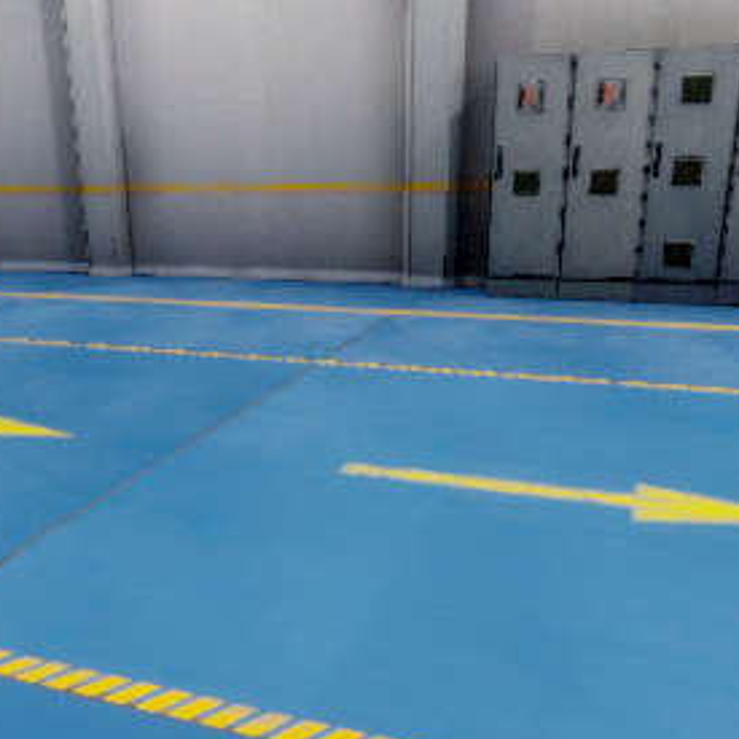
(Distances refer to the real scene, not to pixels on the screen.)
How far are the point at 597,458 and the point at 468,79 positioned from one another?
5.90 metres

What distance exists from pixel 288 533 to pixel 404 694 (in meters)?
1.13

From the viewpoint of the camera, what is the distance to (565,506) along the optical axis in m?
3.63

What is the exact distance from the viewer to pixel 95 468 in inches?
159

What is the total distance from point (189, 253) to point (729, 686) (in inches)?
354

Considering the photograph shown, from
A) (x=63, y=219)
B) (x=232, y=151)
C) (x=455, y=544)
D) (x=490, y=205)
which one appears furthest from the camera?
(x=63, y=219)

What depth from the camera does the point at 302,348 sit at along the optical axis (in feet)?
21.7

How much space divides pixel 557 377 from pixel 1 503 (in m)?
3.56

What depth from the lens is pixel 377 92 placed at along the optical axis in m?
9.40

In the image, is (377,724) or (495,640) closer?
(377,724)

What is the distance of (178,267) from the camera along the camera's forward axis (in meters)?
10.6

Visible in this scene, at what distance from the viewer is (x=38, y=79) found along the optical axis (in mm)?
10561

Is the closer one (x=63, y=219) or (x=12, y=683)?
(x=12, y=683)

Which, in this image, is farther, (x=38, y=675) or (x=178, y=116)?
(x=178, y=116)

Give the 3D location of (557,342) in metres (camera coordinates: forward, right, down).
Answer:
(6.75, 1.40, -0.17)

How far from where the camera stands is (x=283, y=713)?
7.29ft

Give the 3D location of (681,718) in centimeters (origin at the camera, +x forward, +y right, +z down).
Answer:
(225, 81, 93)

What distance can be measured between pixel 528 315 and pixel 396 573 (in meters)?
5.13

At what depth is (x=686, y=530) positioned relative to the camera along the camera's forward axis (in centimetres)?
341

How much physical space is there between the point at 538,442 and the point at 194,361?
2794mm

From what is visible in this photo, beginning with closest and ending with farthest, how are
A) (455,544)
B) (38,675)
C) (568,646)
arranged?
(38,675)
(568,646)
(455,544)

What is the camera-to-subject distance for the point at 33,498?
3665 mm

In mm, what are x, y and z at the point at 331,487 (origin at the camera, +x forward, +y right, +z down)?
(3817, -182, 545)
